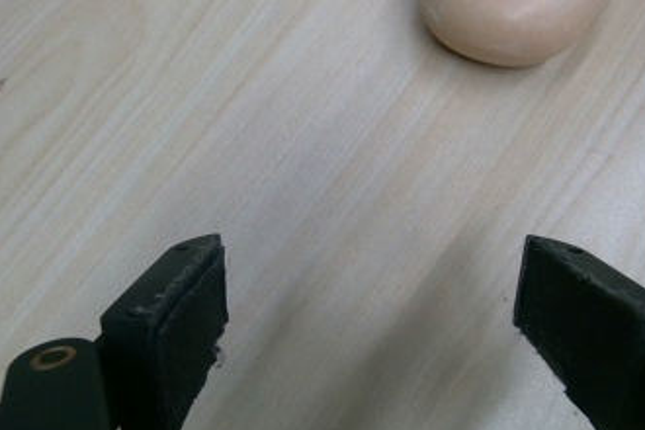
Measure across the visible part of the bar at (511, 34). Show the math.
Physical size: about 4.4 cm
Edges: (432, 34), (581, 34)
Size in pixels = 581 - 432 = 149 px
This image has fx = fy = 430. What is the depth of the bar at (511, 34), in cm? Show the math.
Depth = focal length * physical size / size in pixels = 430 * 4.4 / 149 = 12.7 cm
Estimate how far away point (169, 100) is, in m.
0.147
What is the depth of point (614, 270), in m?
0.077
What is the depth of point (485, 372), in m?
0.124
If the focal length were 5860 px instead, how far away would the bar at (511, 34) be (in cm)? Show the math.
Depth = focal length * physical size / size in pixels = 5860 * 4.4 / 149 = 173.0 cm
